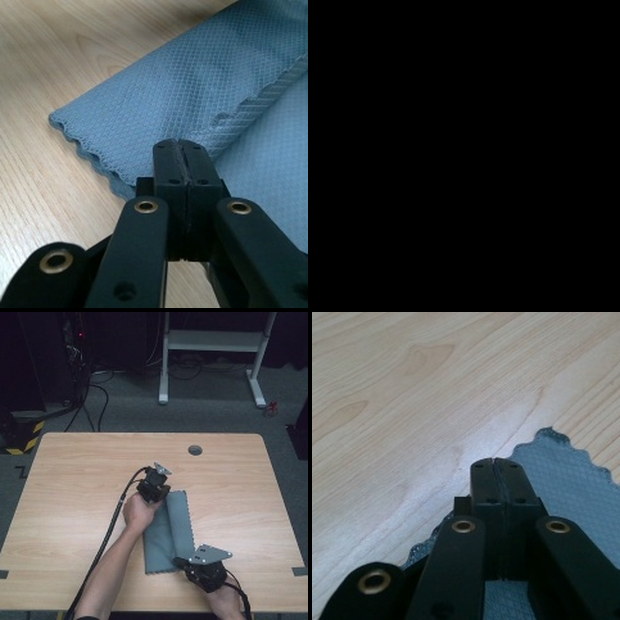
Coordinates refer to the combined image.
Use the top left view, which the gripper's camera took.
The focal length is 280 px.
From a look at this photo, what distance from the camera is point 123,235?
61mm

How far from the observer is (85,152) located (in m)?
0.132

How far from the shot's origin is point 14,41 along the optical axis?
202mm

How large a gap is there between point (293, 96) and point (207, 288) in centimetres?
11.6

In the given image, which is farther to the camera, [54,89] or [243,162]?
[54,89]

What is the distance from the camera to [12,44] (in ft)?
0.656

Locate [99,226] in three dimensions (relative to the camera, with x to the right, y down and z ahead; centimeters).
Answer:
(-2.3, 3.1, 12.0)

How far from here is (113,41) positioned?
0.197 meters

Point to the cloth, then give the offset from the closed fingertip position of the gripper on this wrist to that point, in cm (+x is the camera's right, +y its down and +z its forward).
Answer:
[294,129], offset (6.5, -2.0, 3.3)

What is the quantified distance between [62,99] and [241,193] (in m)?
0.115

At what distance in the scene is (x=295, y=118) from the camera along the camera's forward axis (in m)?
0.150

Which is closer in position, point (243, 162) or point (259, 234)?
point (259, 234)

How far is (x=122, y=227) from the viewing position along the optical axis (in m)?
0.063

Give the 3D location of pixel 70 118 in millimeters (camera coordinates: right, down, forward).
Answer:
(-42, -18, 139)

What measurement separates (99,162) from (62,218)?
3.0 cm

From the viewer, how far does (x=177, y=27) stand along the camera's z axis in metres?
0.205

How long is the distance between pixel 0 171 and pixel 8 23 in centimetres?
14.1
